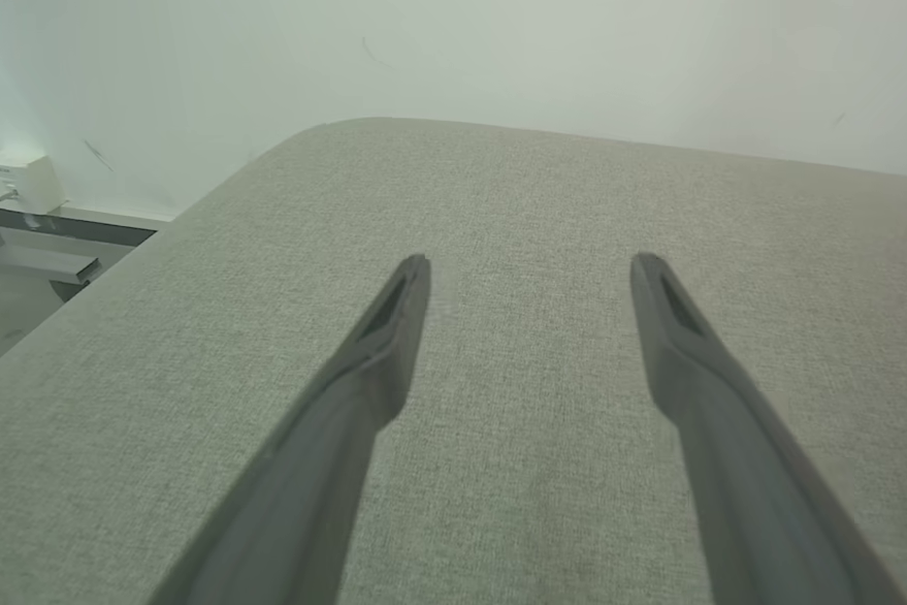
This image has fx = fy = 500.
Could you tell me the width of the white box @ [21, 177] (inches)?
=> About 3.6 in.
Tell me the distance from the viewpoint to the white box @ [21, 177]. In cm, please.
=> About 72.2 cm.
